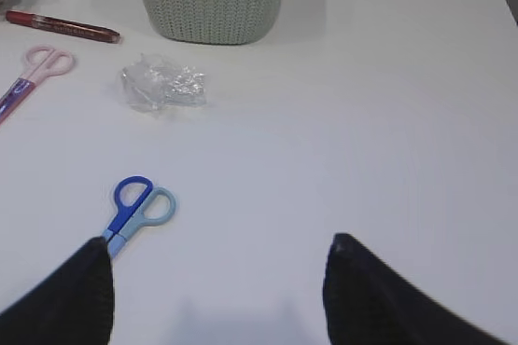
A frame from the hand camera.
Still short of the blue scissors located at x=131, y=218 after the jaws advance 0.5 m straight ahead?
no
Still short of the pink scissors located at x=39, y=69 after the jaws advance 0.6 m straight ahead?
no
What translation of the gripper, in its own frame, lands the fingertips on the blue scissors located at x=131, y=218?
The fingertips will meet the blue scissors located at x=131, y=218 after a gripper-frame move of 0.065 m left, 0.127 m down and 0.214 m forward.
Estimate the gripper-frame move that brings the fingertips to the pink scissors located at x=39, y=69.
Using the gripper's own axes, the move from the fingertips to the pink scissors located at x=39, y=69 is 0.173 m left, 0.044 m down and 0.365 m forward.
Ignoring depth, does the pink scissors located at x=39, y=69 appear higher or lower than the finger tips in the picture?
The pink scissors located at x=39, y=69 is higher in the picture.
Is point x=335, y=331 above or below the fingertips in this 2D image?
Point x=335, y=331 appears below the fingertips in the 2D image.
